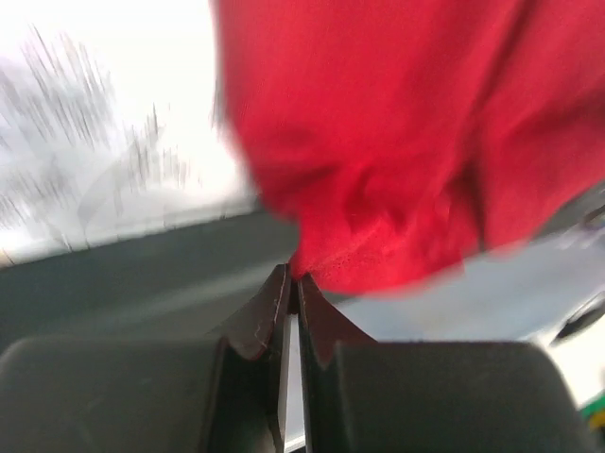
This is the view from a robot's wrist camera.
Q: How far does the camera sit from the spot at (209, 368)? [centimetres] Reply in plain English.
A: 3.3 centimetres, roughly.
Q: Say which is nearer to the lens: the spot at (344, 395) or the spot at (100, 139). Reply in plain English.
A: The spot at (344, 395) is closest.
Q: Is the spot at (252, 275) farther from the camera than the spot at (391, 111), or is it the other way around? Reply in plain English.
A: That would be the spot at (252, 275).
